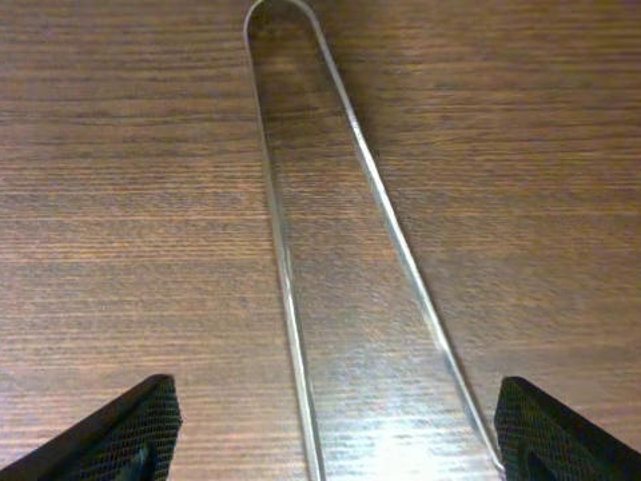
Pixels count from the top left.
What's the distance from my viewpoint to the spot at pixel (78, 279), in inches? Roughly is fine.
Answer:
6 in.
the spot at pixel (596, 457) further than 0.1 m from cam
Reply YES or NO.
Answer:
NO.
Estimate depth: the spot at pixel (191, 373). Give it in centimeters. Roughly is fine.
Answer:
16 cm.
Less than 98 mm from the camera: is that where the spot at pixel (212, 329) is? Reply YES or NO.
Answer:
NO.
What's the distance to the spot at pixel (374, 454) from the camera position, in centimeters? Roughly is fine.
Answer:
17 cm.
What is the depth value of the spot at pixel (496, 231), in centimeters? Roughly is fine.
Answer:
16 cm.
